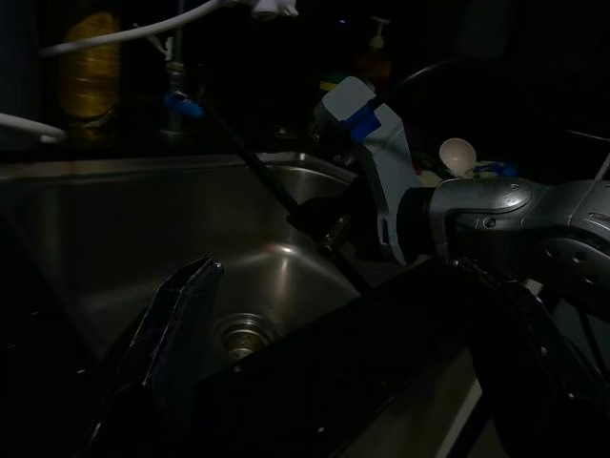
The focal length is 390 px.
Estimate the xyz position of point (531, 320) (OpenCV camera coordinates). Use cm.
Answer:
(4.4, 2.0, 7.6)

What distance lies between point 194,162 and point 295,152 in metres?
0.226

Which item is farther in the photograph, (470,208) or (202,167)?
(202,167)

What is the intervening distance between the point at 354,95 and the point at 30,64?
0.369m

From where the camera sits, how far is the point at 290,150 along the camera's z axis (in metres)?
0.757

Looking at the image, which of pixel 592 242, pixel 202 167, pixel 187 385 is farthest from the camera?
pixel 202 167

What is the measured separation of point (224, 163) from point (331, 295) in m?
0.290

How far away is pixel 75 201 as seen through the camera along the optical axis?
0.468 metres

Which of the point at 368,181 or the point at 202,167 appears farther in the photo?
the point at 202,167

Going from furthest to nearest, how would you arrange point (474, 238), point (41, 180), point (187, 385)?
1. point (41, 180)
2. point (474, 238)
3. point (187, 385)

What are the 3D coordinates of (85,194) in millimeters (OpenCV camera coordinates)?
(-272, -31, 476)

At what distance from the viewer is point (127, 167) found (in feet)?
1.711

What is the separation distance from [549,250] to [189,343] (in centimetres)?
20.4

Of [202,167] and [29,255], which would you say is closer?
[29,255]

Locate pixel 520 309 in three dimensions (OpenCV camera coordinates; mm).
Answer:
(43, 18, 79)

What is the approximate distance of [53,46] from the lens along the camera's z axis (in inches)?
18.34

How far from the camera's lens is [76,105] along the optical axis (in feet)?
1.681

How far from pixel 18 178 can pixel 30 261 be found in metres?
0.221

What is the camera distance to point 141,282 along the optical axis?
57.3 cm

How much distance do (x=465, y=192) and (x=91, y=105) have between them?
49.4 cm

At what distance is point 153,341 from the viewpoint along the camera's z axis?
0.073 metres

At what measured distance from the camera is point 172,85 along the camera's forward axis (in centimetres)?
56.9

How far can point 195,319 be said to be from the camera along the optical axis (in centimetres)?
8.9
